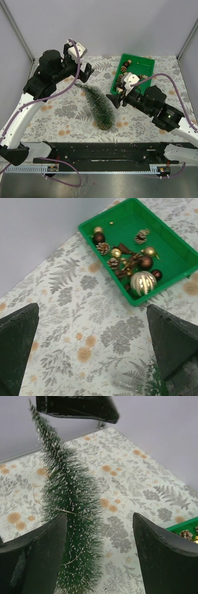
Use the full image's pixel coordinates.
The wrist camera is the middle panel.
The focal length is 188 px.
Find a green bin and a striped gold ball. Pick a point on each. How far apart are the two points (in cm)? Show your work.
Green bin: pixel (189, 257), depth ≈ 55.8 cm
Striped gold ball: pixel (143, 282), depth ≈ 51.4 cm
Gap across the image ≈ 16.9 cm
Depth gap = 55.8 − 51.4 = 4.4 cm
Total distance = √(gap across the image² + depth gap²) = √(16.9² + 4.4²) = 17.5 cm
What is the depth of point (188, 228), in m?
0.654
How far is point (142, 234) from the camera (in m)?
0.636
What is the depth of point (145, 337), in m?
0.512
